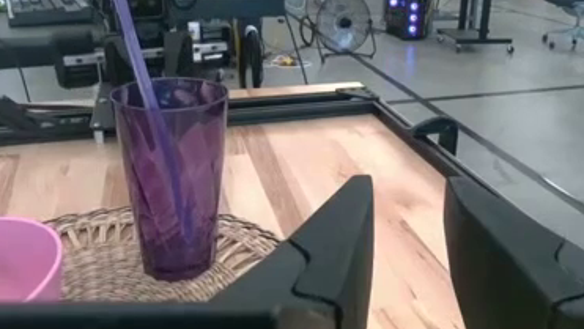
TCP to the purple cup at column 177, row 230 along tool axis (cm):
24.7
TCP to the blue straw at column 145, row 77 along tool axis (cm):
26.3
Wrist-cam up/down from the gripper axis toward the purple cup at column 177, row 230:
down
the purple cup at column 177, row 230 lateral displacement relative to the gripper (cm):
left 15.8
sideways offset of the blue straw at column 145, row 77 from fingertips (cm):
left 17.1
